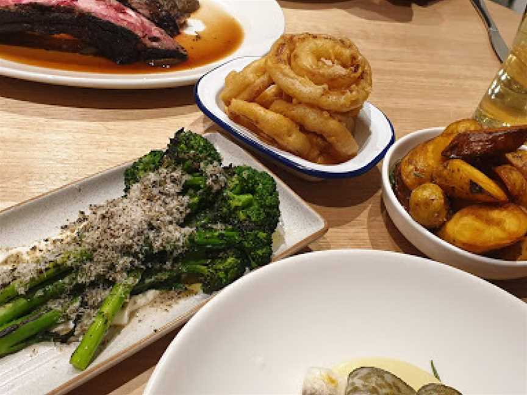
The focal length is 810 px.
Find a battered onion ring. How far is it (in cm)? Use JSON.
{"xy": [326, 78], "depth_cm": 62.9}
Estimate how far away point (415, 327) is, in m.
0.494
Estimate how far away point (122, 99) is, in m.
0.713
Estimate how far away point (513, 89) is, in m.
0.714
